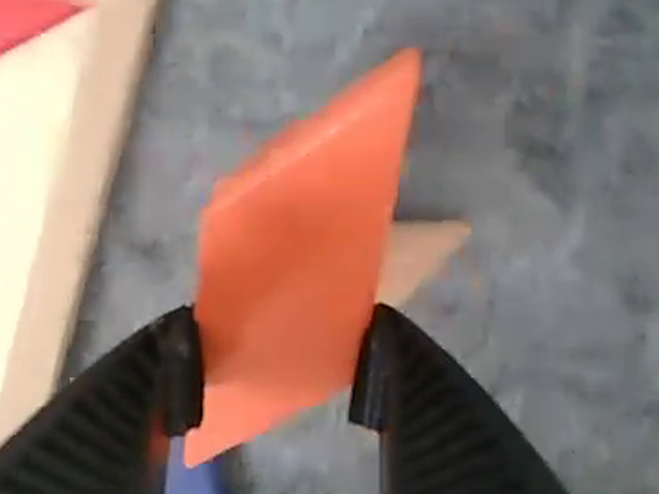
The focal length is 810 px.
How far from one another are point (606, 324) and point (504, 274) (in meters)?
0.025

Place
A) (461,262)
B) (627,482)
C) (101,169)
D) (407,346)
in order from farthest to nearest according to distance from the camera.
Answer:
(627,482), (461,262), (101,169), (407,346)

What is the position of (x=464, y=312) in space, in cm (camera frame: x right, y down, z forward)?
(2.9, 1.4, 17.7)

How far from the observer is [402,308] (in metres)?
0.176

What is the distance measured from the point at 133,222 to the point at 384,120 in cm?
7.5

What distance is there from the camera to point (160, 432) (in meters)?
0.104

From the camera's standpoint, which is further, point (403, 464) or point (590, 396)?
point (590, 396)

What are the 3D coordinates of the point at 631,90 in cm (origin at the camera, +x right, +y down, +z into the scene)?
(5.9, -3.1, 16.1)

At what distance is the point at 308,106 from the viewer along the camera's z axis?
0.159 m

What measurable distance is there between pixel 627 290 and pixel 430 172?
0.163 feet

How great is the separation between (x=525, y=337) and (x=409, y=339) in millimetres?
64

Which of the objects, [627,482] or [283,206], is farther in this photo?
[627,482]

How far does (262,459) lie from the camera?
0.615 ft

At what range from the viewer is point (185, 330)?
0.121 m

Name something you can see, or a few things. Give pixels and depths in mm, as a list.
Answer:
- square wooden tray [115, 117]: 149 mm
- grey bench [658, 45]: 158 mm

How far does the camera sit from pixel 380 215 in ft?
0.385

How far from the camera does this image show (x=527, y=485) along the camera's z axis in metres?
0.094

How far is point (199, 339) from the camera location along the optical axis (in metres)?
0.123
